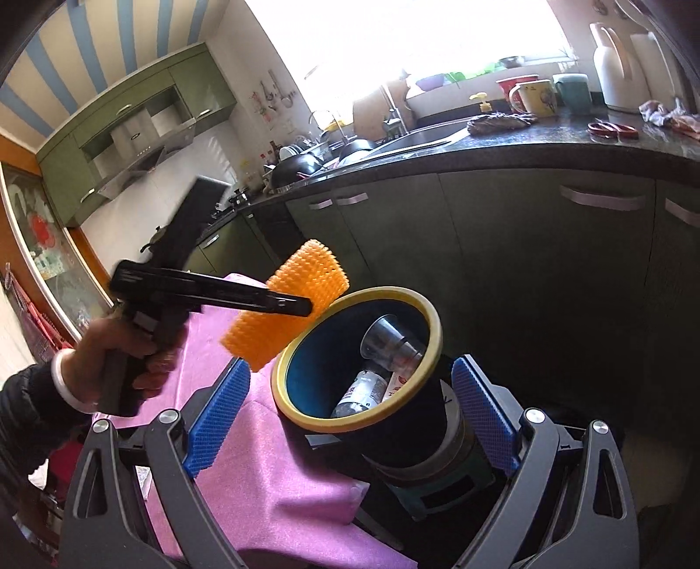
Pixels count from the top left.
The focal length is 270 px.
Q: Compute the norm of the vector from the bin near [433, 324] to the bottle near [359, 390].
A: around 14 cm
Q: How far does the camera sit from the pink-clothed table near [271, 473]?
A: around 19 cm
Q: The bottle near [359, 390] — depth?
A: around 35 cm
Q: Identify whichever of the bin near [433, 324] and the surface at [272, 167] lies farther from the camera.
A: the surface at [272, 167]
Q: Could you estimate how far the surface at [414, 473] is from the camera?
A: around 40 cm
